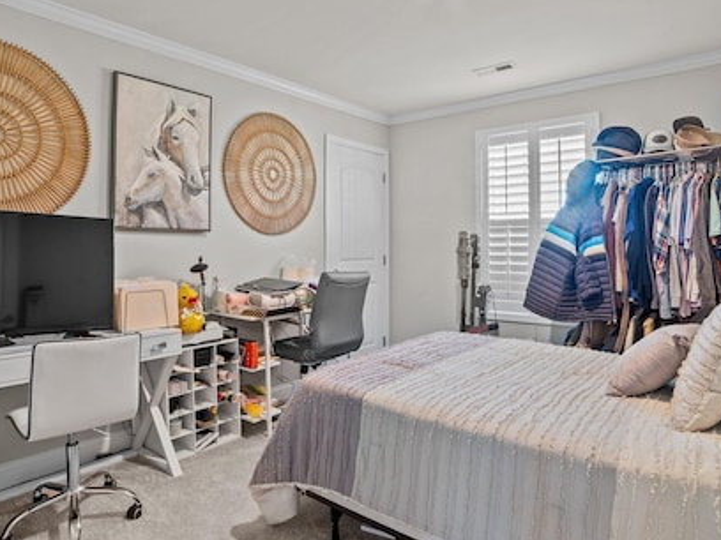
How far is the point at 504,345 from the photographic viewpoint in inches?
113

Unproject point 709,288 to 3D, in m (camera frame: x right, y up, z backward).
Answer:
(2.08, -0.10, -3.11)

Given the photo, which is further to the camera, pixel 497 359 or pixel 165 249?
pixel 165 249

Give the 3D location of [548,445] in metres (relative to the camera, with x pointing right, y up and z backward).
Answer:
(0.55, -0.51, -1.55)

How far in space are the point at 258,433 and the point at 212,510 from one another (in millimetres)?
1020

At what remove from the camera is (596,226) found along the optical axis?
11.6 feet

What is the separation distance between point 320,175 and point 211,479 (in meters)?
2.57

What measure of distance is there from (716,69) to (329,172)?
9.59 ft

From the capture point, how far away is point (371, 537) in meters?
2.22

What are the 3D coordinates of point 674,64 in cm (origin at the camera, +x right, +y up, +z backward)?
(221, 146, -358)

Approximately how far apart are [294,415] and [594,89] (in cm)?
343

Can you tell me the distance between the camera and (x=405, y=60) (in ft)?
11.5

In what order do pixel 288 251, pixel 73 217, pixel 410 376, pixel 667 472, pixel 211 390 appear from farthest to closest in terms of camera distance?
pixel 288 251 → pixel 211 390 → pixel 73 217 → pixel 410 376 → pixel 667 472

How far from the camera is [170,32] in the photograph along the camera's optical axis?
2998 mm

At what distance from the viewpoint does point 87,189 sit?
2.85 meters

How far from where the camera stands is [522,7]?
2.71 metres

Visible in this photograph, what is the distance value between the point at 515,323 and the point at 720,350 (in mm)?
2825

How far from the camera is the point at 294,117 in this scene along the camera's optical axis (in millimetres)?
4132

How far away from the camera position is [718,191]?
3.13 m

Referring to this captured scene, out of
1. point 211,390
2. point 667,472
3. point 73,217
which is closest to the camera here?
point 667,472

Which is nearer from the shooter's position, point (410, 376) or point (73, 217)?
point (410, 376)

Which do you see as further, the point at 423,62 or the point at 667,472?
the point at 423,62

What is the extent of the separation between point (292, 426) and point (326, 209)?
2.57 metres
